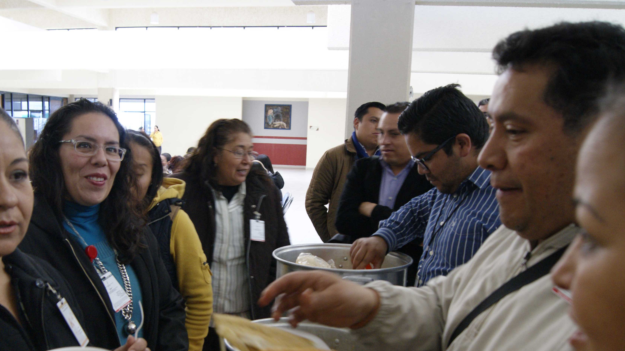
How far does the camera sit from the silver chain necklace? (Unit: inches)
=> The z-distance from the camera to the silver chain necklace is 53.4 inches.
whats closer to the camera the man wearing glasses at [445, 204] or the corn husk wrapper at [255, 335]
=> Between the man wearing glasses at [445, 204] and the corn husk wrapper at [255, 335], the one more in the foreground is the corn husk wrapper.
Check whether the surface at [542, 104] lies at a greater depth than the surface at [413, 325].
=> No
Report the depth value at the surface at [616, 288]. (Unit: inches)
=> The camera is separated from the surface at [616, 288] by 21.1 inches.
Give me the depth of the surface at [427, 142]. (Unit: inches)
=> From the viewpoint of this photo, the surface at [427, 142] is 61.1 inches away.
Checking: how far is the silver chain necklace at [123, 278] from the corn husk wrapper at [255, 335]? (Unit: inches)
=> The direct distance between the silver chain necklace at [123, 278] and the corn husk wrapper at [255, 335] works out to 19.6 inches.
